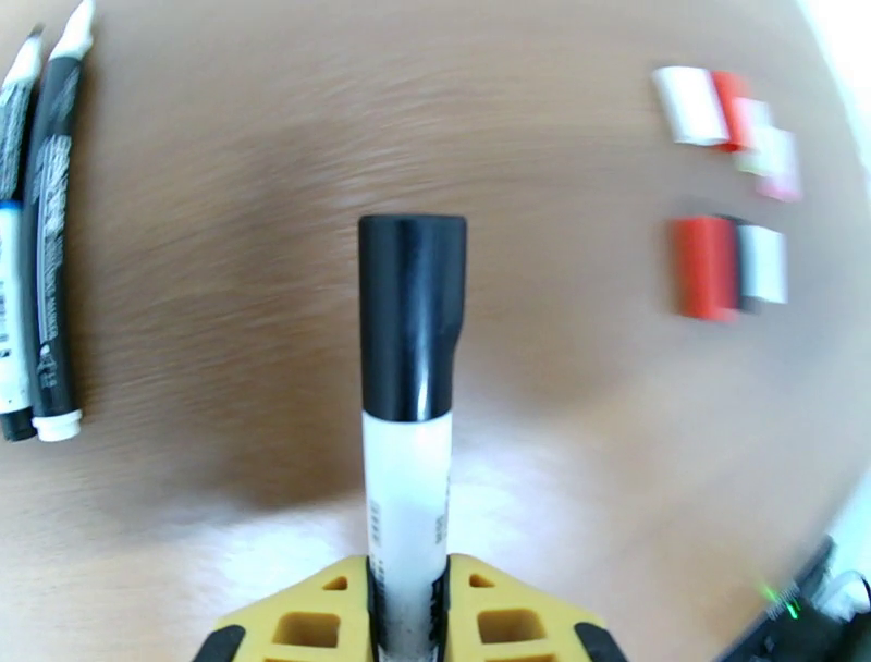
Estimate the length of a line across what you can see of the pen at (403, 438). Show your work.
Actual size ≈ 1.4 cm
Edge pixels: (363, 438), (451, 438)
Size in the image = 451 - 363 = 88 px
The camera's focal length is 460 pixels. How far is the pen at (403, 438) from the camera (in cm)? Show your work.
Distance = focal length × actual size / size in the image = 460 × 1.4 / 88 = 7.3 cm
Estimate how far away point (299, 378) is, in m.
0.118
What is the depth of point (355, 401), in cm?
12.2
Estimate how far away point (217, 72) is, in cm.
10.4
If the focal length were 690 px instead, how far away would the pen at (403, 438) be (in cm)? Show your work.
Distance = focal length × actual size / size in the image = 690 × 1.4 / 88 = 11.0 cm
